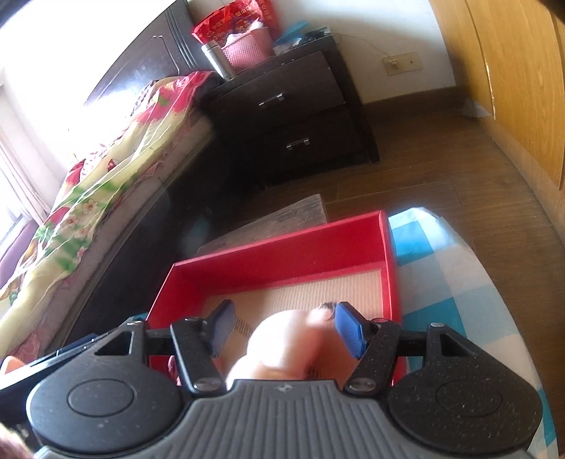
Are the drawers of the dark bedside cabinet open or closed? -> Closed
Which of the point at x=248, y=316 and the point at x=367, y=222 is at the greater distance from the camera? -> The point at x=248, y=316.
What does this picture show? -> A black gripper is held over an open red box with a pale object inside, in a room with a bed and a dark bedside cabinet on a brown floor.
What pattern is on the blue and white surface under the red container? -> Checkered
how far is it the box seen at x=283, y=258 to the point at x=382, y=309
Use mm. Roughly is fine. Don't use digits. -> One hundred twenty millimetres.
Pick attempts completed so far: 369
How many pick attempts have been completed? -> 369 pick attempts have been completed so far.
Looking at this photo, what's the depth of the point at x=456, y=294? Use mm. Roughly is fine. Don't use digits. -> Two hundred one millimetres.
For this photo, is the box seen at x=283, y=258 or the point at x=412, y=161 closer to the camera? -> The box seen at x=283, y=258.
